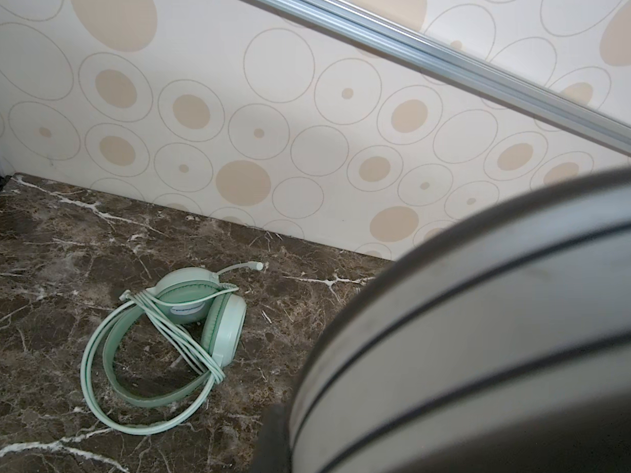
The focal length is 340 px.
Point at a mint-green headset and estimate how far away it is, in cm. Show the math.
Position in the image: (191, 295)
Edges: (106, 318), (230, 360)
Apparent size = sqrt((230 - 106)^2 + (360 - 318)^2) = 131 px
Physical size: about 18.4 cm
Depth = focal length * physical size / apparent size = 340 * 18.4 / 131 = 47.8 cm
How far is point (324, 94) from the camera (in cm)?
53.5
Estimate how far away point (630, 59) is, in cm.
49.5
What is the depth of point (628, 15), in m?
0.45
